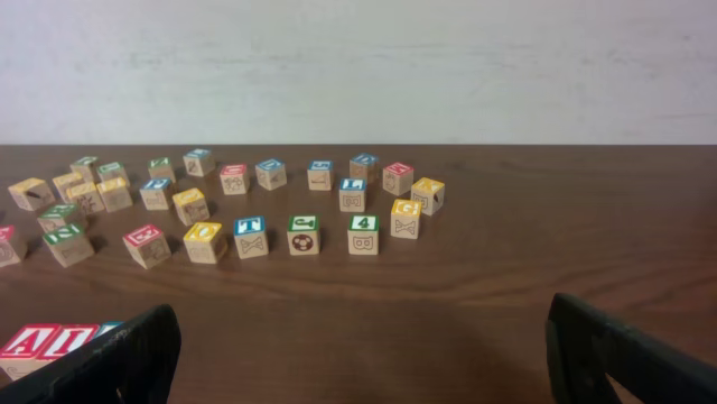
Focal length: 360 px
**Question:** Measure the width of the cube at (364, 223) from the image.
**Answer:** To fit around the cube at (364, 223), the fingers should spread 2.9 centimetres.

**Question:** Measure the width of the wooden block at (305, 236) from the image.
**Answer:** To fit around the wooden block at (305, 236), the fingers should spread 3.2 centimetres.

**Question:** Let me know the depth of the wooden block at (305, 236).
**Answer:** The depth at the wooden block at (305, 236) is 36.8 centimetres.

